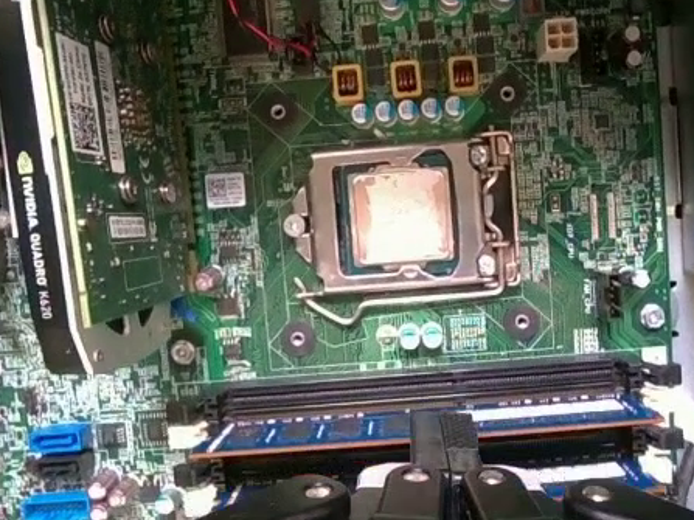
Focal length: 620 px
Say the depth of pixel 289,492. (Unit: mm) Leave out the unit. 112
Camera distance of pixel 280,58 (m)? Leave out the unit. 0.204
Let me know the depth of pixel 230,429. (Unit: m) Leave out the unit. 0.196
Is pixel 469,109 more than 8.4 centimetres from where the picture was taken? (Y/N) Y.
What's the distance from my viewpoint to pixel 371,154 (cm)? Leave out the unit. 19.8
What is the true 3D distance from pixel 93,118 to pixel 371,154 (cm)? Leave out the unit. 8.4
